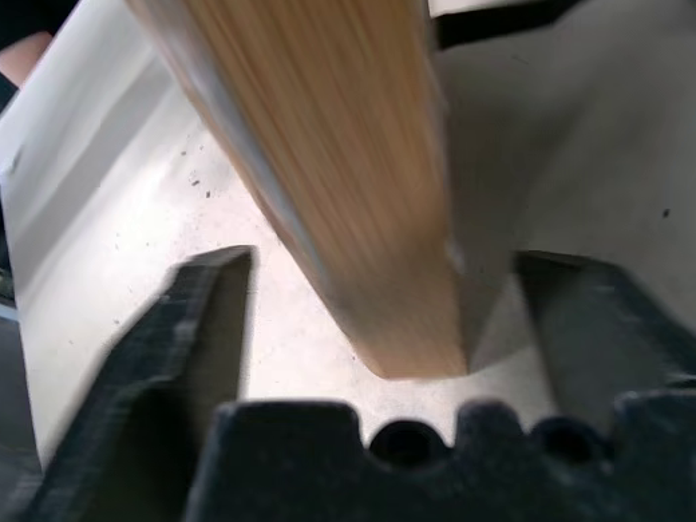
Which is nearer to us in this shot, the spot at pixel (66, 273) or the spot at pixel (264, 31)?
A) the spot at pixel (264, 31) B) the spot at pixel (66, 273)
A)
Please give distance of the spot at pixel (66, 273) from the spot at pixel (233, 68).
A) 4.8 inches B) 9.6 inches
B)
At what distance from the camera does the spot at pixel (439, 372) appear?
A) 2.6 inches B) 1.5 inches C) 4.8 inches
C)
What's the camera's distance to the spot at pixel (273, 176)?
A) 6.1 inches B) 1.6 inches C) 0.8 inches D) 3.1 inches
D)
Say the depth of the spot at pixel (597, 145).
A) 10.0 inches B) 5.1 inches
B)
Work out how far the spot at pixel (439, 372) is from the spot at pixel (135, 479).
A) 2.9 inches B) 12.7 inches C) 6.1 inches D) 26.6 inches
A)
